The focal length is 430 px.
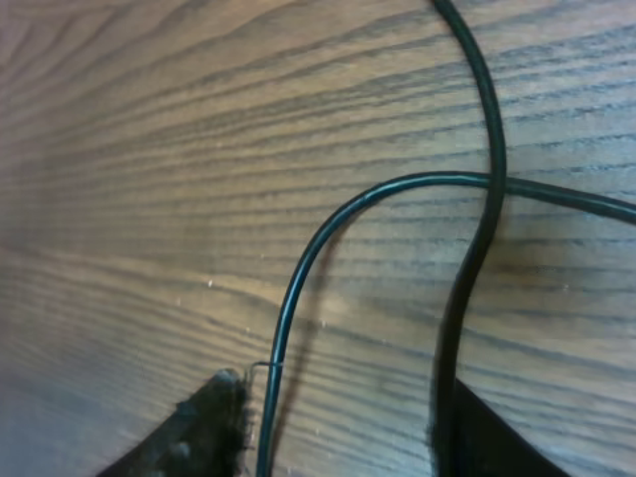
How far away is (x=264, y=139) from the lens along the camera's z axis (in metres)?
0.17

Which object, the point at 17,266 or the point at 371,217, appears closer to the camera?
the point at 371,217

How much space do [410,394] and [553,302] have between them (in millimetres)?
57

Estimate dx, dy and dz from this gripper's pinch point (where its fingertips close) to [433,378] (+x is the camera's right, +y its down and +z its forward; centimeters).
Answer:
(3.4, 1.3, 5.0)

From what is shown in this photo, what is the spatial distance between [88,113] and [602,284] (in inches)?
9.19

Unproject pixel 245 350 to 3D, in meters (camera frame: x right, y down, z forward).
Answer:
(-0.029, 0.046, 0.179)

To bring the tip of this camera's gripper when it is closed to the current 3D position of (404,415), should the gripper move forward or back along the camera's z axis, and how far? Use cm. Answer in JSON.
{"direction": "forward", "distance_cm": 5.5}

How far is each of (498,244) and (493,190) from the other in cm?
1.8

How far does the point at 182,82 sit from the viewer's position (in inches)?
7.57

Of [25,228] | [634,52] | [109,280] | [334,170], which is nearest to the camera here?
[634,52]

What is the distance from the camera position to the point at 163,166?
19.8 centimetres

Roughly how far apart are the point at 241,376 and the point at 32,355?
0.14m

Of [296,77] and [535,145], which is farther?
[296,77]

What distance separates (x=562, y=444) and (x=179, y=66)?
0.20 meters

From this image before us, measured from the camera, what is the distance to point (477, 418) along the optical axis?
7.2 cm

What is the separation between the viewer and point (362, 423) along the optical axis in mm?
157

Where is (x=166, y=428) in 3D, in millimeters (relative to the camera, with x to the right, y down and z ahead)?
(-24, 30, 70)

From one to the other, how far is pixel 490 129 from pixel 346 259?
66 mm

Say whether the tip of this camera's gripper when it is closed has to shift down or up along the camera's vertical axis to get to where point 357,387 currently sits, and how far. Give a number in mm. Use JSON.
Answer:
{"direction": "down", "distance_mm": 20}

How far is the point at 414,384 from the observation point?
5.81 inches

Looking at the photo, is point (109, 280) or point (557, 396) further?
point (109, 280)

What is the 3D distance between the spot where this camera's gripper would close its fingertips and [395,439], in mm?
71

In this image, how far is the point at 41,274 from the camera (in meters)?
0.24

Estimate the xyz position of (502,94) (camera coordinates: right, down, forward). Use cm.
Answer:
(5.9, -4.6, 13.3)

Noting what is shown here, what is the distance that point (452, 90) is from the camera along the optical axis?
0.14 metres

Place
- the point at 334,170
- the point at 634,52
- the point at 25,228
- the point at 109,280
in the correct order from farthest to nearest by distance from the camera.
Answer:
the point at 25,228
the point at 109,280
the point at 334,170
the point at 634,52

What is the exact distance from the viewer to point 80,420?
225mm
